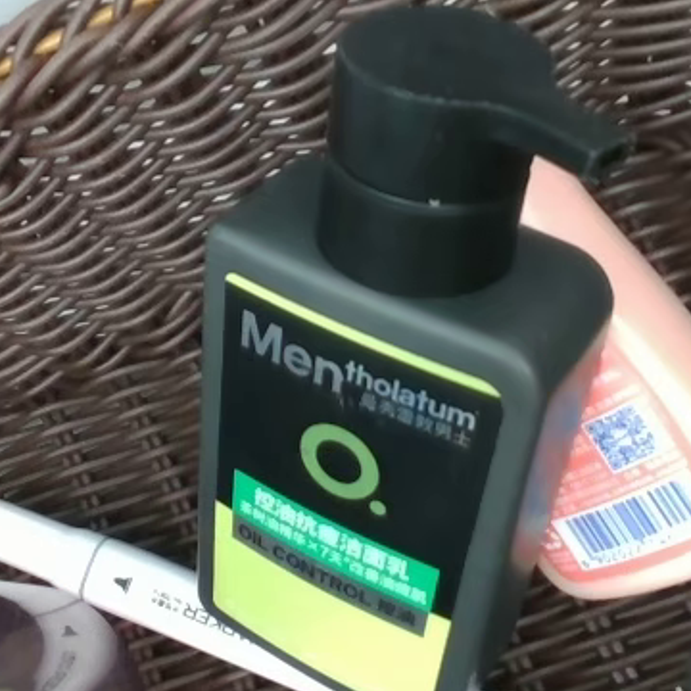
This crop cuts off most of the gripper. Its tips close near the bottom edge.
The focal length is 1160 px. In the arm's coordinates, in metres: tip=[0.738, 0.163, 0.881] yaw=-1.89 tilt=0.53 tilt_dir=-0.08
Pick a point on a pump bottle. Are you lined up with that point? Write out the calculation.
Pump bottle: at (375, 448)
Spot straight below the gripper: (369, 613)
Error right in the image: about 0.003 m
Error up in the image: about 0.029 m
Image right, in the arm's axes = (cos(yaw), sin(yaw)) = (cos(-1.89), sin(-1.89)) = (-0.314, -0.949)
Image up, in the arm's axes = (-sin(yaw), cos(yaw)) = (0.949, -0.314)
Move = error right * image right + error up * image up = 0.003 * (-0.314, -0.949) + 0.029 * (0.949, -0.314) = (0.027, -0.012) m
New position = tip + move = (0.738, 0.163) + (0.027, -0.012) = (0.765, 0.151) m
Distance to move = sqrt(0.027^2 + (-0.012)^2) = 0.030 m
Lined up (within 0.02 m)? 0.030 >= 0.02, so no
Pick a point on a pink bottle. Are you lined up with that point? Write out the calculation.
Pink bottle: at (645, 448)
Spot straight below the gripper: (369, 613)
Error right in the image: about 0.051 m
Error up in the image: about 0.031 m
Image right, in the arm's axes = (cos(yaw), sin(yaw)) = (cos(-1.89), sin(-1.89)) = (-0.314, -0.949)
Image up, in the arm's axes = (-sin(yaw), cos(yaw)) = (0.949, -0.314)
Move = error right * image right + error up * image up = 0.051 * (-0.314, -0.949) + 0.031 * (0.949, -0.314) = (0.013, -0.058) m
New position = tip + move = (0.738, 0.163) + (0.013, -0.058) = (0.751, 0.105) m
Distance to move = sqrt(0.013^2 + (-0.058)^2) = 0.059 m
Lined up (within 0.02 m)? 0.059 >= 0.02, so no
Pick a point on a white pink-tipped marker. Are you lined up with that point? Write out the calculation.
White pink-tipped marker: at (137, 584)
Spot straight below the gripper: (369, 613)
Error right in the image: about -0.057 m
Error up in the image: about 0.003 m
Image right, in the arm's axes = (cos(yaw), sin(yaw)) = (cos(-1.89), sin(-1.89)) = (-0.314, -0.949)
Image up, in the arm's axes = (-sin(yaw), cos(yaw)) = (0.949, -0.314)
Move = error right * image right + error up * image up = -0.057 * (-0.314, -0.949) + 0.003 * (0.949, -0.314) = (0.021, 0.053) m
New position = tip + move = (0.738, 0.163) + (0.021, 0.053) = (0.759, 0.216) m
Distance to move = sqrt(0.021^2 + 0.053^2) = 0.057 m
Lined up (within 0.02 m)? 0.057 >= 0.02, so no
